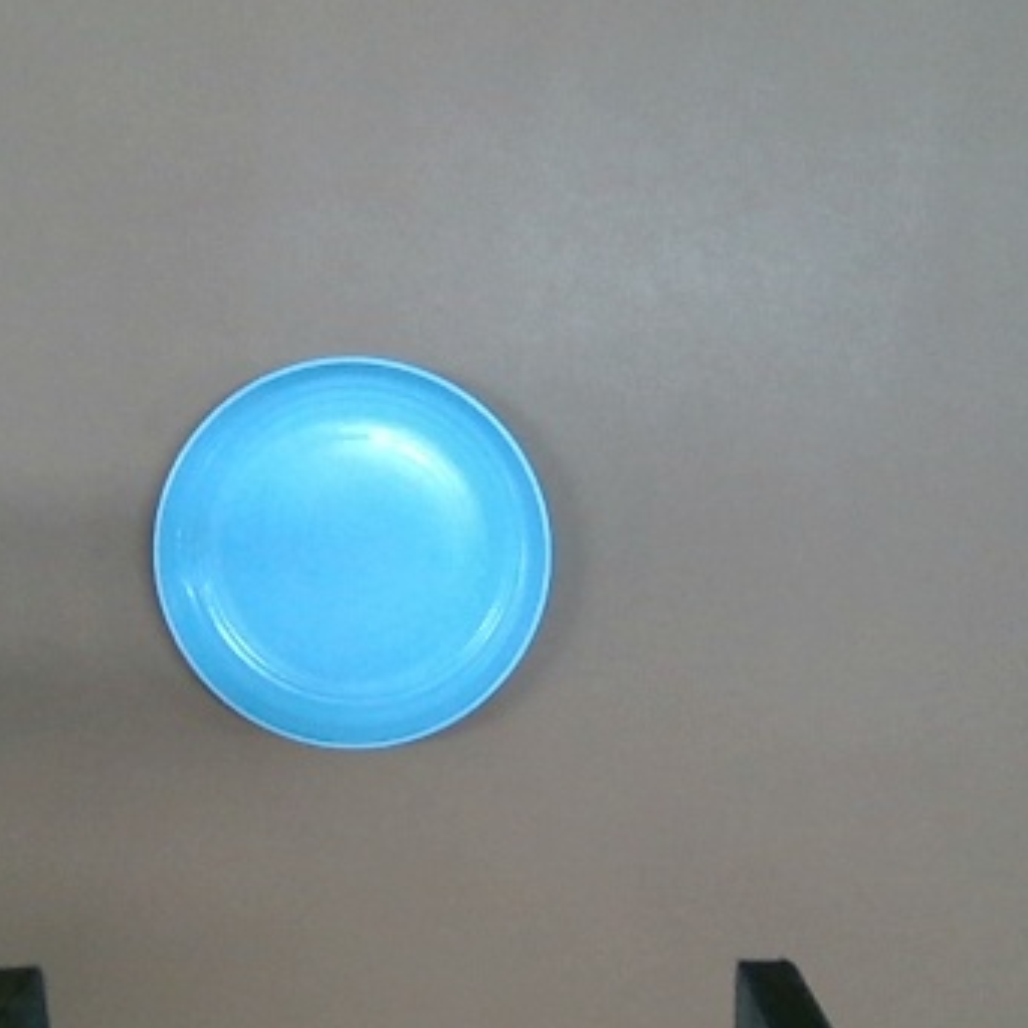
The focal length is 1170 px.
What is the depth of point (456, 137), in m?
0.571
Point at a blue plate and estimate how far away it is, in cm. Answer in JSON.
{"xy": [354, 532], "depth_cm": 59.5}
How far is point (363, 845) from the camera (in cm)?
63.0
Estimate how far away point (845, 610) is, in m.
0.614
